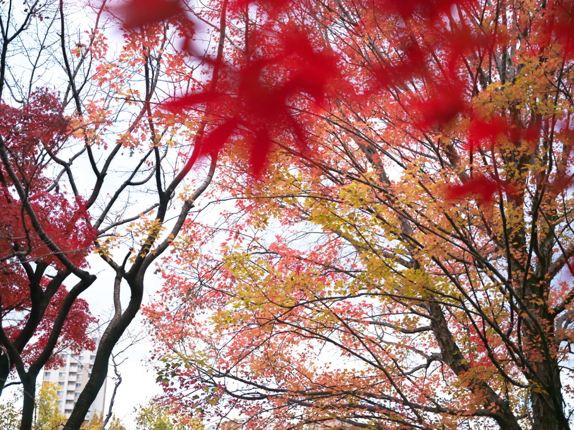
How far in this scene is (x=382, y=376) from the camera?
646cm

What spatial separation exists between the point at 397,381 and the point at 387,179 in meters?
2.90

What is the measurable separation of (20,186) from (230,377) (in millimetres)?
3757

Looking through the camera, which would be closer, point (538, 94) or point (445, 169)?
point (538, 94)

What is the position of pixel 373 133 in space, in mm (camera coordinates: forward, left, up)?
(5498, -1054, 1002)

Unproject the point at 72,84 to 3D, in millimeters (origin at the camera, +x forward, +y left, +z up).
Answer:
(7686, 3729, 2270)

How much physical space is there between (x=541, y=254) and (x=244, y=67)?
427 centimetres

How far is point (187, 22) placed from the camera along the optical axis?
20.0ft

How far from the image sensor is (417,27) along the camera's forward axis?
4788 millimetres

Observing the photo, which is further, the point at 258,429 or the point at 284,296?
the point at 258,429

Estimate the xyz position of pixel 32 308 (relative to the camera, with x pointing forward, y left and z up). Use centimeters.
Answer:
(753, 435, -160)

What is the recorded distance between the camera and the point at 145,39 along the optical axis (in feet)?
21.1

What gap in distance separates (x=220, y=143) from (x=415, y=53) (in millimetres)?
2684

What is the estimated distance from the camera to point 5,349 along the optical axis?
19.7ft

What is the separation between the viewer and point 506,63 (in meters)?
6.08

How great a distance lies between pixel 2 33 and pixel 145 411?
15.8 m

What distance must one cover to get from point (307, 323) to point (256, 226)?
1.48 metres

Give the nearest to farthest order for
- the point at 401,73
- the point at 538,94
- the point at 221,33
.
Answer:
1. the point at 538,94
2. the point at 401,73
3. the point at 221,33

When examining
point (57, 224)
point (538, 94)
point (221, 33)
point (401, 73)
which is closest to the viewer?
point (538, 94)

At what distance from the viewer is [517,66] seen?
5996 mm

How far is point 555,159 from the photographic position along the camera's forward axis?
14.7 feet

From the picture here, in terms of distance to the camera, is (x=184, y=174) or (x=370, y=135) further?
(x=184, y=174)

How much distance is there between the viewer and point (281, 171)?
16.4 ft
